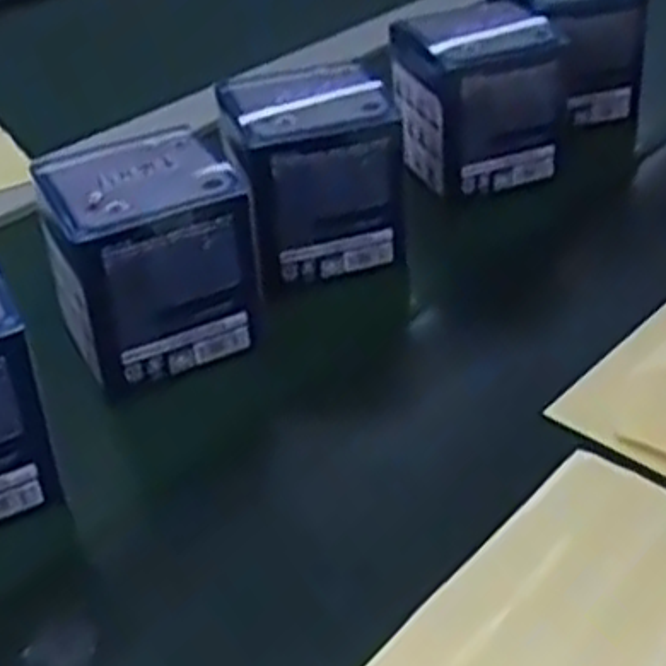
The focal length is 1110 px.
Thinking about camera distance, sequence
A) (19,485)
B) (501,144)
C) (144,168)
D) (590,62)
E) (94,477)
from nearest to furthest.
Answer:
(19,485), (144,168), (94,477), (501,144), (590,62)

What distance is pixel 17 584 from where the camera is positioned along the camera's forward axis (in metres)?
0.484

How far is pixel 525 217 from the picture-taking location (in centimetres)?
67.6

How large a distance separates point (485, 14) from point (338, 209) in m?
0.165

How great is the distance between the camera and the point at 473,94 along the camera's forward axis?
613 mm

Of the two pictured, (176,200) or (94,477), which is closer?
(176,200)

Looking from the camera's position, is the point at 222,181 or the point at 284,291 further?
the point at 284,291

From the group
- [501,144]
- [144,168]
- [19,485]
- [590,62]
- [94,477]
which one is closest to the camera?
[19,485]

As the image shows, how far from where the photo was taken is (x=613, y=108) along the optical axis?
711 millimetres

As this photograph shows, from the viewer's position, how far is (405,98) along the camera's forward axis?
66.5cm

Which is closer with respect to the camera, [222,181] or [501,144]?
[222,181]

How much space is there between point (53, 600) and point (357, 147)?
9.90 inches

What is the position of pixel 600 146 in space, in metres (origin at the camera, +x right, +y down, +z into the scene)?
(0.169, -0.118, 0.687)

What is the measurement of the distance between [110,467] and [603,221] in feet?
1.131

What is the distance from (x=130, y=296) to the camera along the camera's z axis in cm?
50.8

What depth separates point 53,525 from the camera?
0.481 metres

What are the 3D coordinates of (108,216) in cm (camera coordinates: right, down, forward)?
(-9.8, -5.1, 48.9)

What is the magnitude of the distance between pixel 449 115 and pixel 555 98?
0.221 ft

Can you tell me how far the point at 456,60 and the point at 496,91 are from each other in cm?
3.0

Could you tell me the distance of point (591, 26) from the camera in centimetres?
69.8

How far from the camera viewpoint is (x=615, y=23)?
0.689 meters

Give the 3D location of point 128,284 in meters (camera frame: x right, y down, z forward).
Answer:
(-0.091, -0.022, 0.504)

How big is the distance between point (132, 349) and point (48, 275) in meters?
0.072
